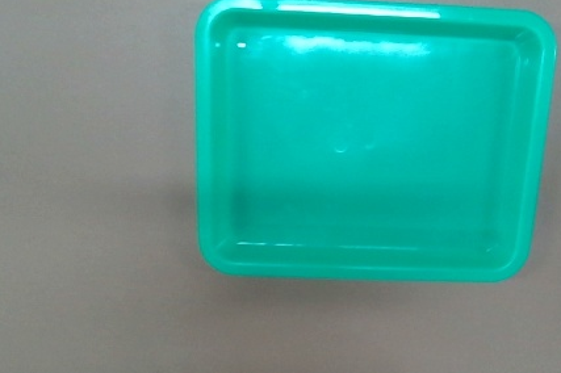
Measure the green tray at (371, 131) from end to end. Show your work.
Actual size ≈ 33.1 cm
Endpoints: (198, 134), (543, 145)
Size in the image = √((543 - 198)² + (145 - 134)²) = 345 px
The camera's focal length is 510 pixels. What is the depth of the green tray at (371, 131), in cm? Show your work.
Distance = focal length × actual size / size in the image = 510 × 33.1 / 345 = 48.9 cm
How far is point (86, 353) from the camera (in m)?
0.561
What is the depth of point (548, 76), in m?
0.481
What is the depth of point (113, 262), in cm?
53.5
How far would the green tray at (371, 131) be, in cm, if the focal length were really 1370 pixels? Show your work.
Distance = focal length × actual size / size in the image = 1370 × 33.1 / 345 = 131.4 cm
